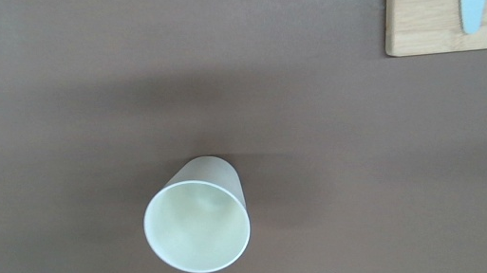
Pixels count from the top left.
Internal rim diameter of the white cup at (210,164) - 0.070m
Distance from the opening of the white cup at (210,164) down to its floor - 0.072m
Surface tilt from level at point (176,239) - 74°
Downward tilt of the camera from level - 74°
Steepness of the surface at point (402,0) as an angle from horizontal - 2°
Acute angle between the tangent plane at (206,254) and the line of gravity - 20°
